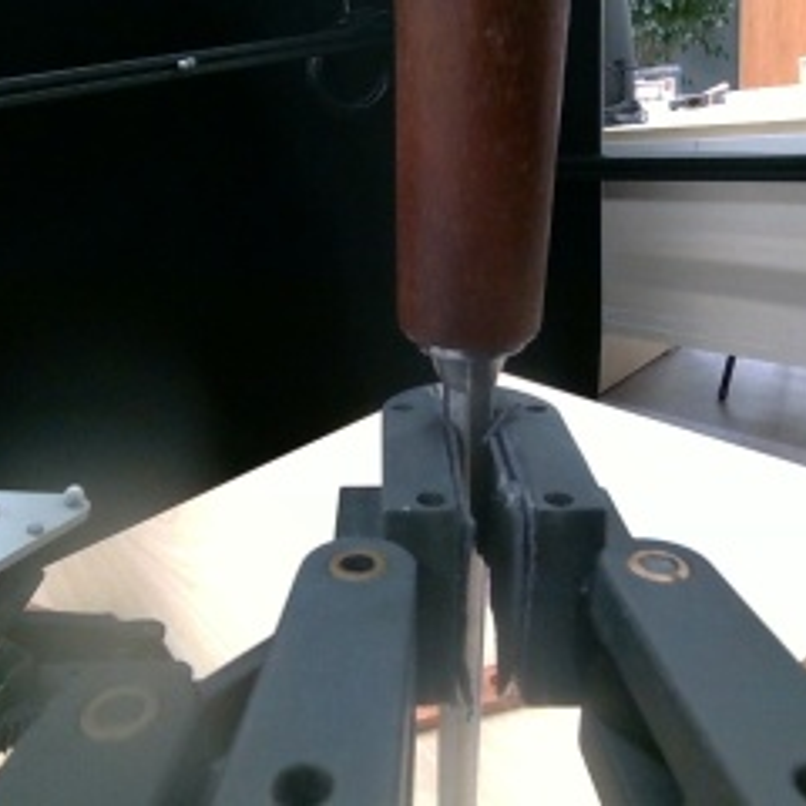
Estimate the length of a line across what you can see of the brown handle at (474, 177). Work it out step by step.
Real span ≈ 1.8 cm
Edges: (397, 177), (552, 177)
Apparent span = 552 - 397 = 155 px
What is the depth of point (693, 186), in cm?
151.6
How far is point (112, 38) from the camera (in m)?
1.205
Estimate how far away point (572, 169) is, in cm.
128.4
